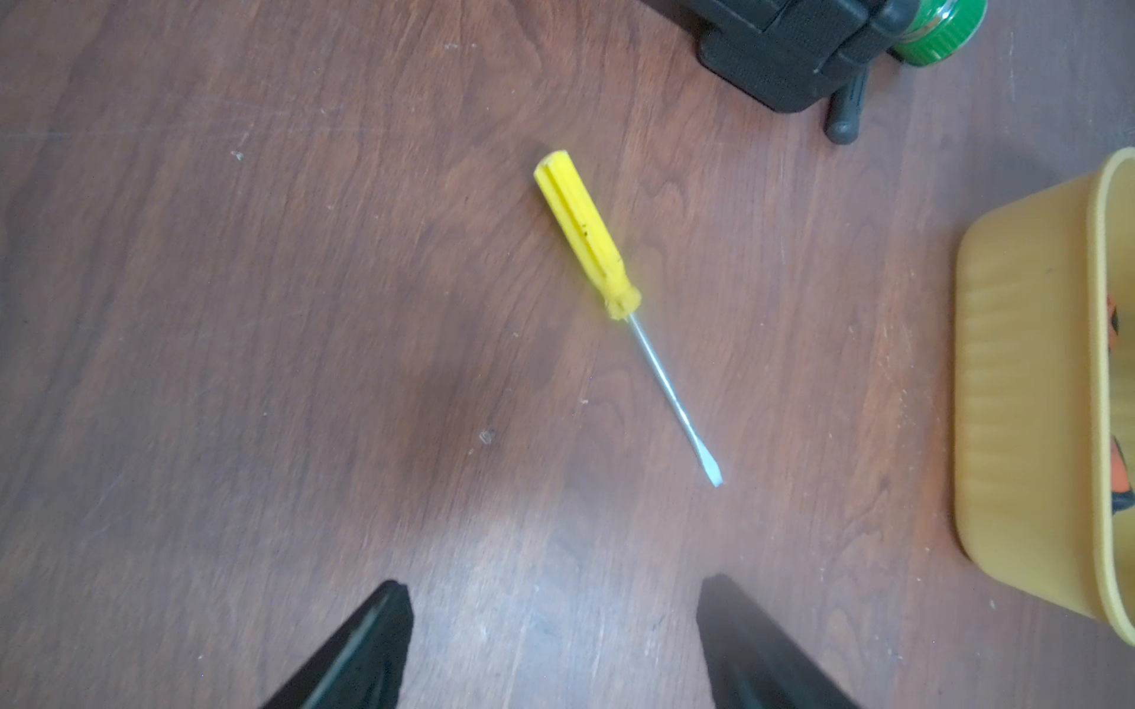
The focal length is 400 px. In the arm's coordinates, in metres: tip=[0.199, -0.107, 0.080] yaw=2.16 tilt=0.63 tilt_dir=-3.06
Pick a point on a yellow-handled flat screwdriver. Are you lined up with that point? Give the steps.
Yellow-handled flat screwdriver: pixel (583, 234)
Where the gripper would land if it went straight down: (500, 505)
Error right in the picture ≈ 0.031 m
Error up in the picture ≈ 0.106 m
Picture right, in the arm's axes = (cos(yaw), sin(yaw)) = (cos(2.16), sin(2.16)) = (-0.556, 0.831)
Picture up, in the arm's axes = (-sin(yaw), cos(yaw)) = (-0.831, -0.556)
Move = error right × picture right + error up × picture up = 0.031 × (-0.556, 0.831) + 0.106 × (-0.831, -0.556) = (-0.105, -0.033) m
Target = tip + move = (0.199, -0.107) + (-0.105, -0.033) = (0.094, -0.140) m
Length of the move = √((-0.105)² + (-0.033)²) = 0.110 m
Lined up (within 0.02 m)? 0.110 ≥ 0.02, so no
